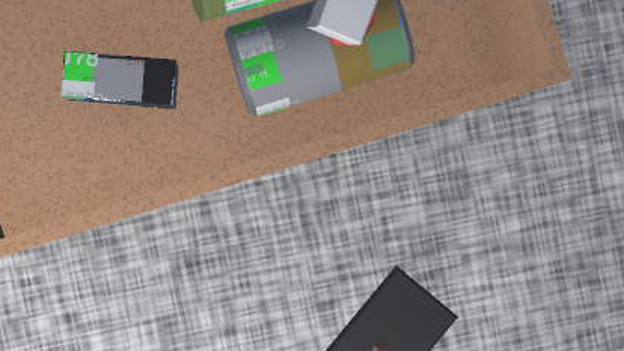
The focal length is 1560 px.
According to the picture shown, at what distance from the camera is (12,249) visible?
961 millimetres

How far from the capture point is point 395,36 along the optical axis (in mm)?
1076

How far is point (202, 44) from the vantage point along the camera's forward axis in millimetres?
1134

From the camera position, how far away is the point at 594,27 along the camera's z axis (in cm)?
115.2

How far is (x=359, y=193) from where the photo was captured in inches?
44.99

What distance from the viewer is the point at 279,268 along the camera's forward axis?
1140 mm

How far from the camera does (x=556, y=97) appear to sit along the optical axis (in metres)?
1.151

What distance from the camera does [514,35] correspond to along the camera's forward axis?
105.7 cm

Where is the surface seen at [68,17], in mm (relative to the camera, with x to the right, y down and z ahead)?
(-174, -113, 1128)

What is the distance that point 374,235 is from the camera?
1143mm
